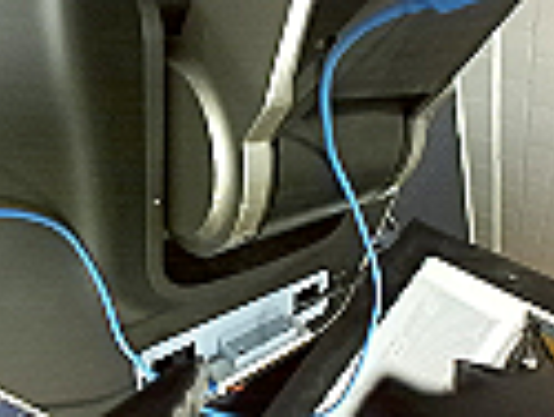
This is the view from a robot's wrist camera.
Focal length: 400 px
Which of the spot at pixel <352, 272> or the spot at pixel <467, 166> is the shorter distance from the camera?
the spot at pixel <352, 272>

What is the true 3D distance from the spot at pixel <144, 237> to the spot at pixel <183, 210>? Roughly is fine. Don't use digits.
three centimetres

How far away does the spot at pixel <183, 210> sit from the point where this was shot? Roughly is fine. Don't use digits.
twenty-three centimetres

